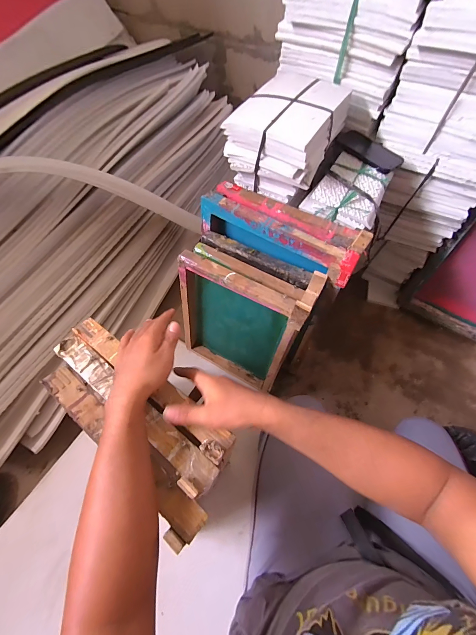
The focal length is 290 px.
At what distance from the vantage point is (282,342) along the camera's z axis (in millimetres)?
642

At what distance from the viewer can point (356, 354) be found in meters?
0.937

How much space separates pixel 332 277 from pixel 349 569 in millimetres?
469

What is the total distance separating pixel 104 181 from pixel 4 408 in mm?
644

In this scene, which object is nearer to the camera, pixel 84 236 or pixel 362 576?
pixel 362 576

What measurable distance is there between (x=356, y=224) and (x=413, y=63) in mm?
355

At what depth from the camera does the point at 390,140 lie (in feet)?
2.361

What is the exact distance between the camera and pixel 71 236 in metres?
0.840

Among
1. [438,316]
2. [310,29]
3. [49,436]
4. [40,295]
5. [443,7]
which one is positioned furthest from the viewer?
[438,316]

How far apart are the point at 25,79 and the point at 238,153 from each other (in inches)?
28.45

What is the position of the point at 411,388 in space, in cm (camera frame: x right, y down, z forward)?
(52.3, 21.5, 86.8)

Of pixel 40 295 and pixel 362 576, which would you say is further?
pixel 40 295

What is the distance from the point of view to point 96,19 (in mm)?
1057

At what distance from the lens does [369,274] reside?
3.352 feet

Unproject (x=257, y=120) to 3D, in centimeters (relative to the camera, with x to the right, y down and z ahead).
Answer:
(4.1, -40.9, 59.8)

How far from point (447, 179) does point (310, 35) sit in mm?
464

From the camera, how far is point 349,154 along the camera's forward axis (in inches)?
27.59

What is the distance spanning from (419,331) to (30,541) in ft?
3.931

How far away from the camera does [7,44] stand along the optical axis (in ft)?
2.770

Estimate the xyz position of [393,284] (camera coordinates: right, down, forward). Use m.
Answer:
(0.537, -0.116, 0.998)

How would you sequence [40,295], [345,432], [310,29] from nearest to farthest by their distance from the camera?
[345,432] < [310,29] < [40,295]

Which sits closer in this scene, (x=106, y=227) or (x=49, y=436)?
(x=49, y=436)

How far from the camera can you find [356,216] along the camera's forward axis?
2.007ft
